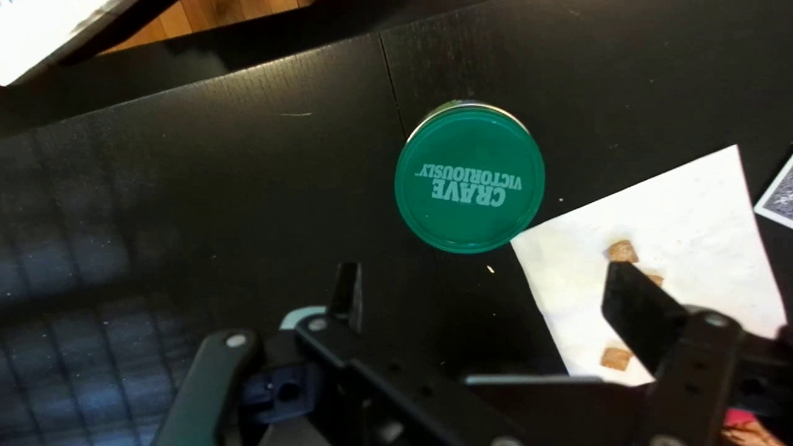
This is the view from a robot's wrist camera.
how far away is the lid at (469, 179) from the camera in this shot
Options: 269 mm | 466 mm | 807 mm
269 mm
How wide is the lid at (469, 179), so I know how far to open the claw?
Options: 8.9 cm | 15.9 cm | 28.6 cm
8.9 cm
